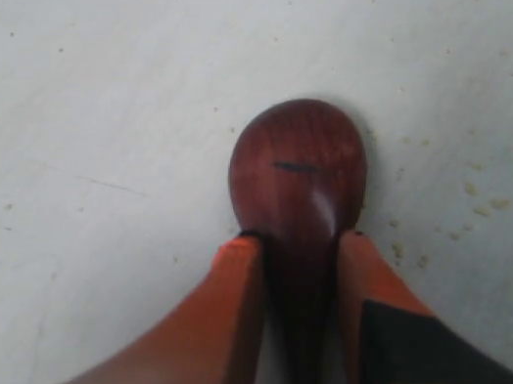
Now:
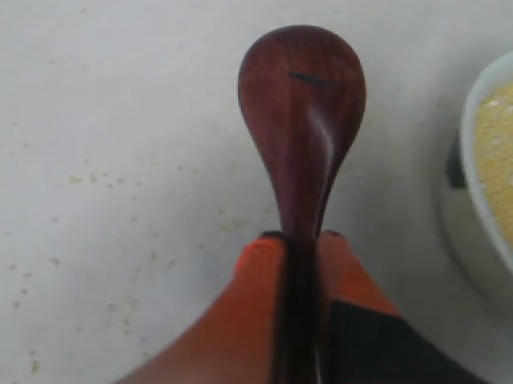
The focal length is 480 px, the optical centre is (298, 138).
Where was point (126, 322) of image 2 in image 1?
hidden
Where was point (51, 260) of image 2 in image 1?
hidden
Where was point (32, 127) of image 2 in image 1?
[230, 97]
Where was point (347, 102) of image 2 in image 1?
moved
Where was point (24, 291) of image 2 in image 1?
hidden
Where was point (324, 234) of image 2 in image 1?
on the gripper
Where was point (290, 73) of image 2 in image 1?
moved
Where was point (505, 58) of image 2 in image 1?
out of view
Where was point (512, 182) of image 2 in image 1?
out of view
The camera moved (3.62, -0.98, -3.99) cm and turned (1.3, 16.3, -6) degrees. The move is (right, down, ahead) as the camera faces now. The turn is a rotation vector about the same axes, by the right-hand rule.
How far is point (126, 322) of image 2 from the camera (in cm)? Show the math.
Same point in image 1: hidden, so can't triangulate
Depth ≈ 15.8 cm
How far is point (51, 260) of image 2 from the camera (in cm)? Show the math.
Same point in image 1: hidden, so can't triangulate
Depth ≈ 15.9 cm
